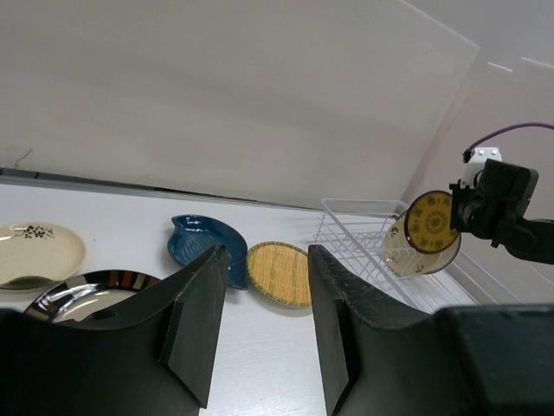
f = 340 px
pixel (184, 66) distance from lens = 674 millimeters
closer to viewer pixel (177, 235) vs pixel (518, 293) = Pixel (177, 235)
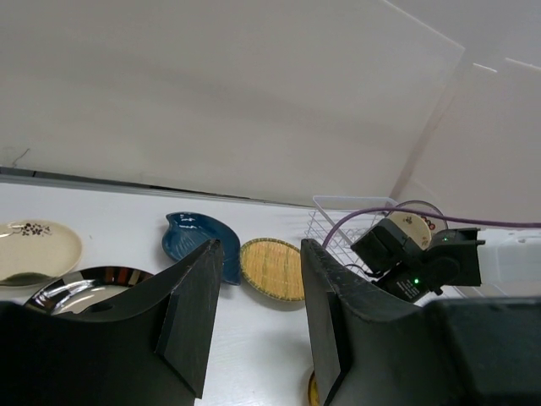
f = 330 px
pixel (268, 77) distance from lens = 758 millimeters
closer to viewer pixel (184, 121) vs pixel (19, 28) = Pixel (19, 28)
